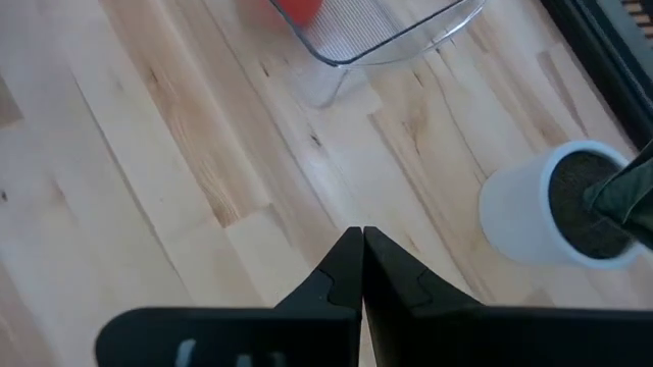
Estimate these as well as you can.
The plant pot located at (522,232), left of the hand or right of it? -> Right.
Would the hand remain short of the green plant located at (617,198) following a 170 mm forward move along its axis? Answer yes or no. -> No.
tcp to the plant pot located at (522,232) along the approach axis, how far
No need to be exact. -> 130 mm.
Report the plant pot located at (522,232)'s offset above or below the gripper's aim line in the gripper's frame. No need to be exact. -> Down by 68 mm.
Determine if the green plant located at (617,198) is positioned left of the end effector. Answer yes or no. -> No.
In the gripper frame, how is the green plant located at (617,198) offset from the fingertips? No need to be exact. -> Right by 167 mm, down by 22 mm, forward by 91 mm.
